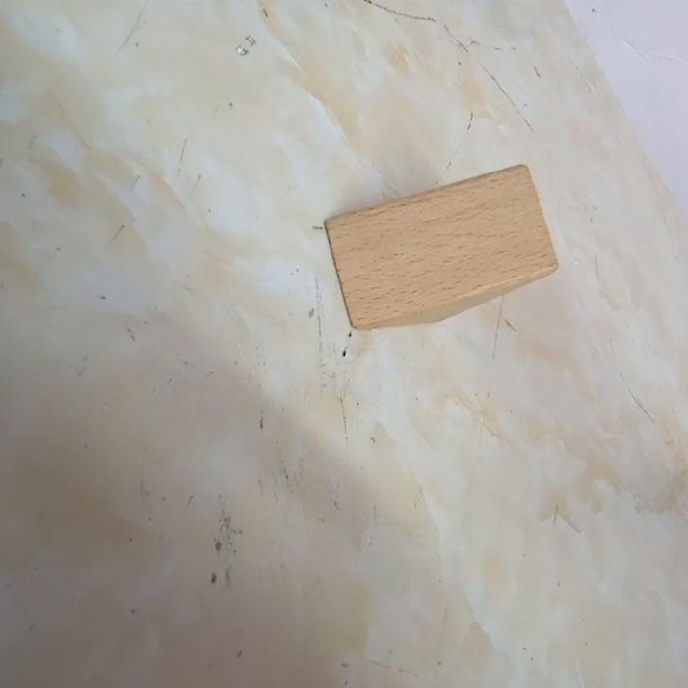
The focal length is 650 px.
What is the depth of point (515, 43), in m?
0.285
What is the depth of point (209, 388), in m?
0.128
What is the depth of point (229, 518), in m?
0.125
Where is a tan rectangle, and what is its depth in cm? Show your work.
Pixel: (445, 249)
Opposite edges: (340, 281), (545, 223)
Apparent span = √((545 - 340)² + (281 - 223)²) = 213 px
Physical span ≈ 5.6 cm
Distance = focal length · physical span / apparent span = 650 · 5.6 / 213 = 17.1 cm
